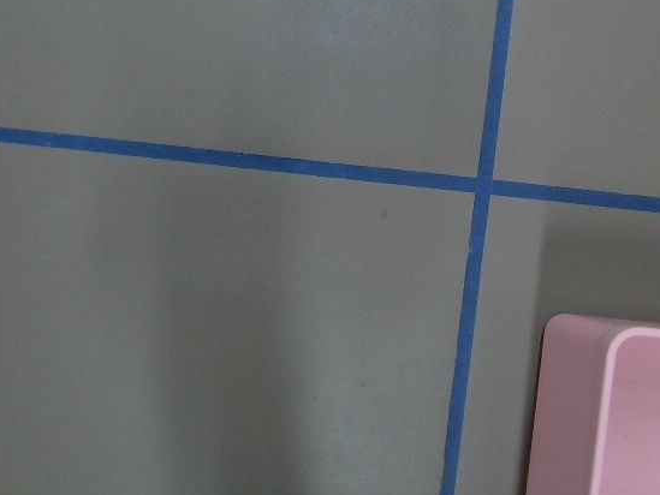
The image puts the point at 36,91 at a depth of thirty-seven centimetres.
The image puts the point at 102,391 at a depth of thirty-eight centimetres.
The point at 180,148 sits thirty-seven centimetres from the camera.
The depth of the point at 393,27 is thirty-six centimetres.
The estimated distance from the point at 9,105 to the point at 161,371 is twenty-one centimetres.
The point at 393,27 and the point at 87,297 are twenty-seven centimetres apart.
